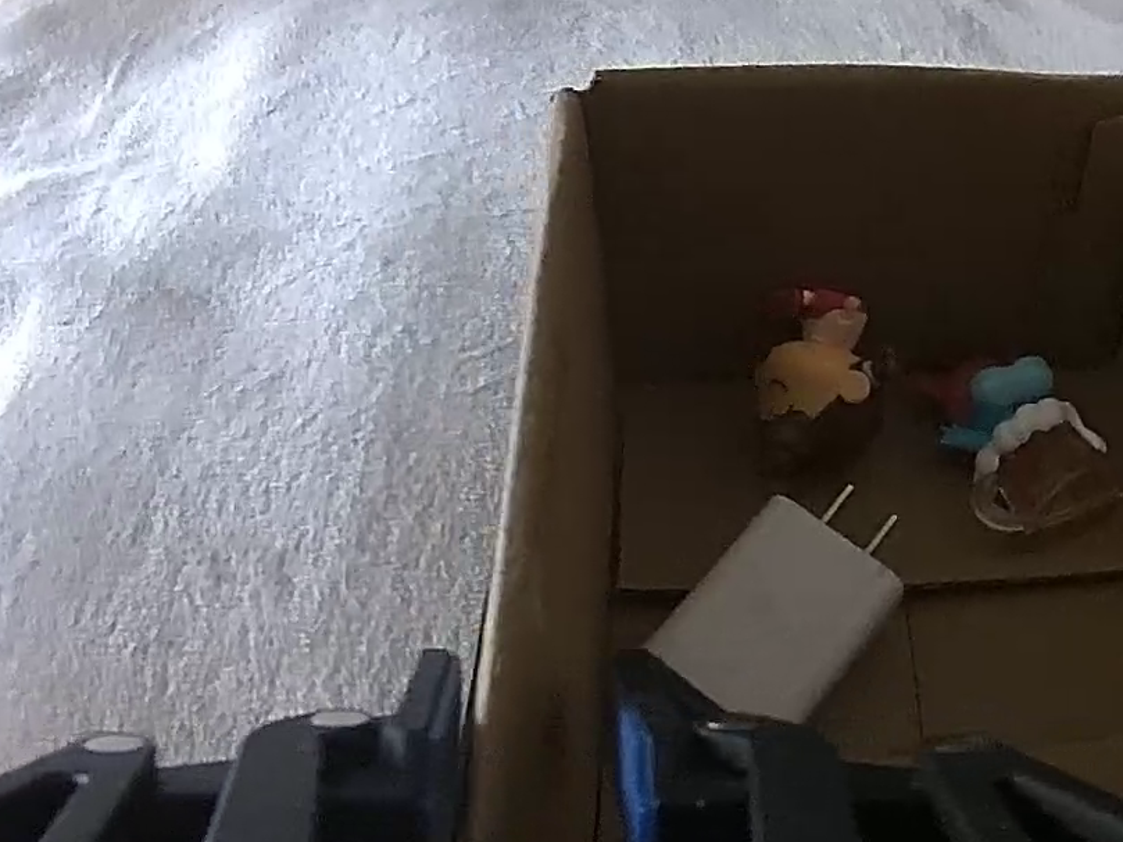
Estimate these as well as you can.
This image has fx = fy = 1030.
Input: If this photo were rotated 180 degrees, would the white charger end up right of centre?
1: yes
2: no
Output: 2
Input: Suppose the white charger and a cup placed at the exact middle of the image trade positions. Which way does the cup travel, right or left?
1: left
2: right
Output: 2
